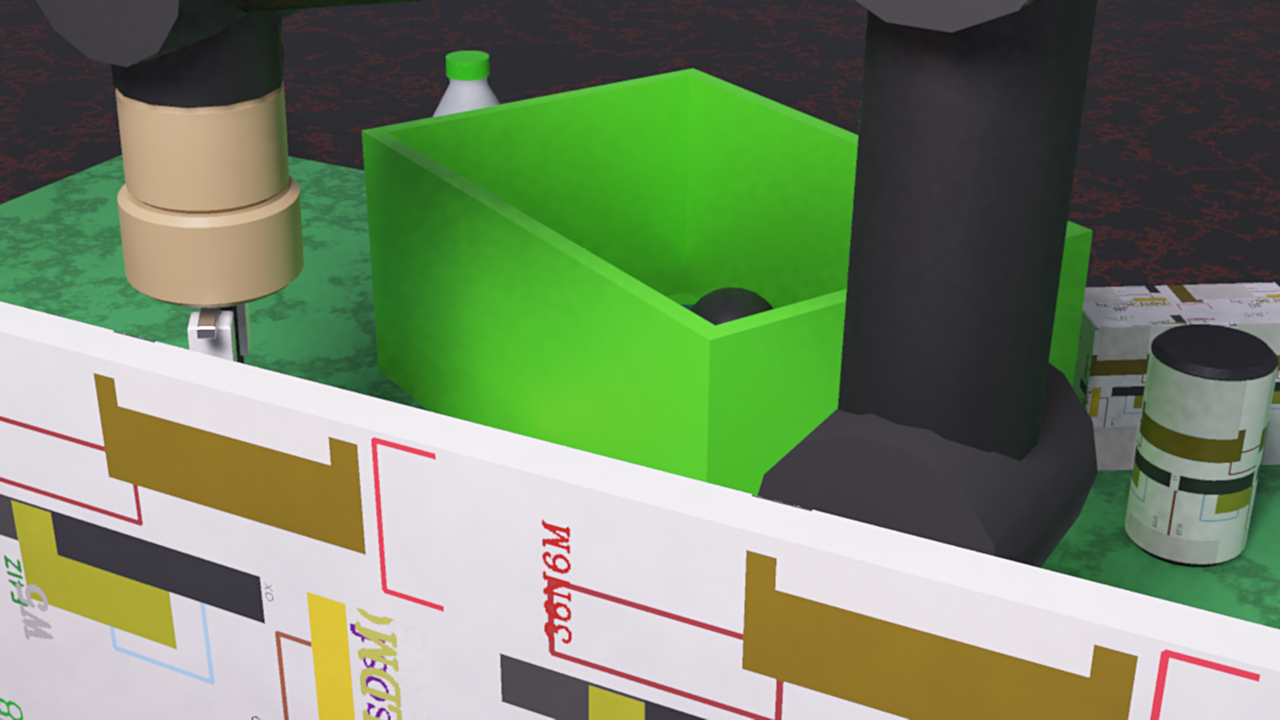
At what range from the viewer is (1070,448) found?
655 millimetres

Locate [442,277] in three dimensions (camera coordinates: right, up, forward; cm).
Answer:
(-12.1, 5.0, 105.3)

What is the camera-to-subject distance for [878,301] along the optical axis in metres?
0.603

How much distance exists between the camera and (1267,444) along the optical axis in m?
1.051

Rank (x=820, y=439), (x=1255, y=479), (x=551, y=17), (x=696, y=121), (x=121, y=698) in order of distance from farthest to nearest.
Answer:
1. (x=551, y=17)
2. (x=696, y=121)
3. (x=1255, y=479)
4. (x=121, y=698)
5. (x=820, y=439)

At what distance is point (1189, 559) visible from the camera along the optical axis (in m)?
0.947

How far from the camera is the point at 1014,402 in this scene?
0.611 metres

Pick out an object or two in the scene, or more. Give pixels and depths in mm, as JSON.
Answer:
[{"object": "can", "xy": [1200, 444], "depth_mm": 918}]

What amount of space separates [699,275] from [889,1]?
733 mm

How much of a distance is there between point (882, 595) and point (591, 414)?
0.442 metres

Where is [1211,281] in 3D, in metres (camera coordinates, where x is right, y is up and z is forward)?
(0.969, 0.133, 2.917)

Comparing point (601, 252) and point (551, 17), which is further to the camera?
point (551, 17)

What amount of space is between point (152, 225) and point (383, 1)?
0.540ft

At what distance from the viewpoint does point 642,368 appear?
87.7cm

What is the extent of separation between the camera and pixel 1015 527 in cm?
60.9

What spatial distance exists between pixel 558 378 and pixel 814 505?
350 mm

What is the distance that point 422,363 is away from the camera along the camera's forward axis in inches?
43.71
